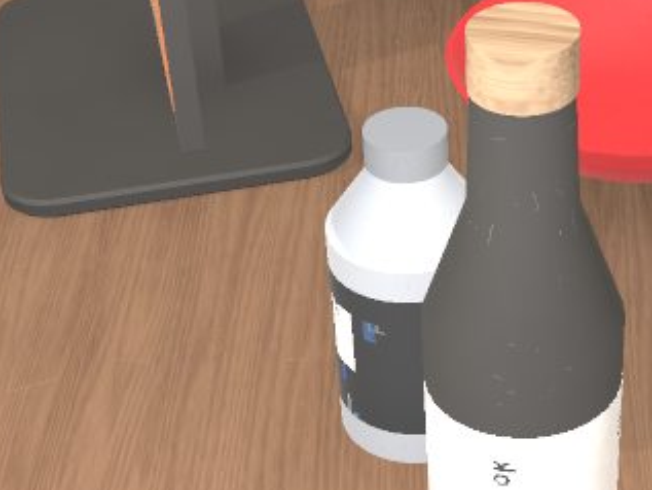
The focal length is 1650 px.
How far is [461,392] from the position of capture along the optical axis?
0.47m

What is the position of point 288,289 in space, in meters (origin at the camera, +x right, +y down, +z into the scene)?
(-0.016, 0.019, 0.728)

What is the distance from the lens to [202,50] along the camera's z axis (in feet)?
2.76

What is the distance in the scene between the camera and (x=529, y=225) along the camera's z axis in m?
0.44

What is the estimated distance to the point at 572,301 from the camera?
0.45 meters

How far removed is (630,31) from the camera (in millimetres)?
858

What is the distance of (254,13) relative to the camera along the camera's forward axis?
0.92 metres

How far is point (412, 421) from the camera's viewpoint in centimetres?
61.9

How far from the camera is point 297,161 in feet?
2.60

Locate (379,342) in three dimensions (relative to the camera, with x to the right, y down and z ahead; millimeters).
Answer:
(20, 36, 600)

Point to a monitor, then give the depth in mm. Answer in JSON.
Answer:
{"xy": [110, 68], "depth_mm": 877}
